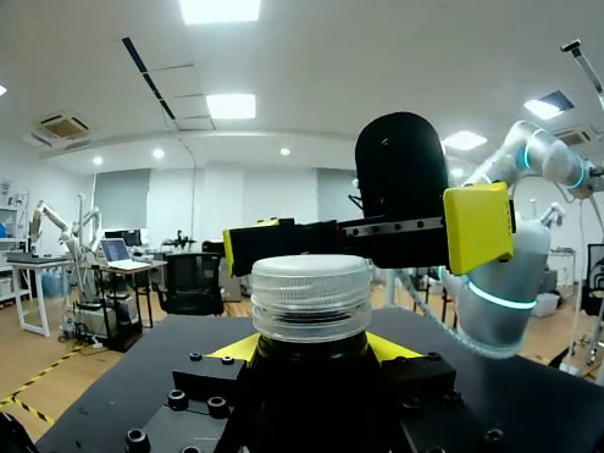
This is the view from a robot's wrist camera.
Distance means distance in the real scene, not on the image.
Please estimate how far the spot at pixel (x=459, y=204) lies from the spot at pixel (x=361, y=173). 149 mm
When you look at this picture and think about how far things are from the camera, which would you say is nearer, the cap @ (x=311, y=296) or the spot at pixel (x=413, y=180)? the cap @ (x=311, y=296)
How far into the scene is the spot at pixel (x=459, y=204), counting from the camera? 60 mm
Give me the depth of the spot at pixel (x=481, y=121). 2345 mm
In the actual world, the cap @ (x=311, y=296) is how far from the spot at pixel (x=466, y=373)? 390 mm
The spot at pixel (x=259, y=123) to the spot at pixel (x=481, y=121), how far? 2619 mm
